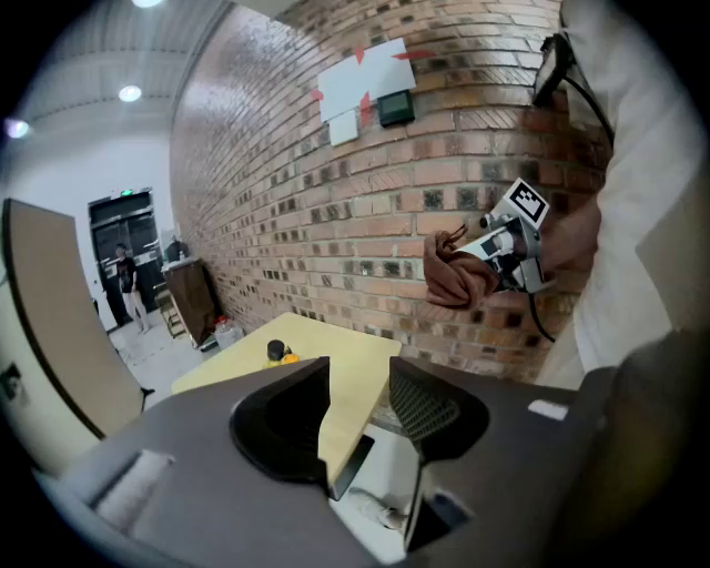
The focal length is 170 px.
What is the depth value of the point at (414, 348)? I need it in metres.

Around 0.524 m

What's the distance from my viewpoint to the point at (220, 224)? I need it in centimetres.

Around 101.9 cm

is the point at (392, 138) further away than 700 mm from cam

Nope

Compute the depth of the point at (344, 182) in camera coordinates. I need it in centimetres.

Around 44.9 cm

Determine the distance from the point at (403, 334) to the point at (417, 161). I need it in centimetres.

Around 50.1 cm

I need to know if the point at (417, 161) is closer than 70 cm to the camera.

Yep

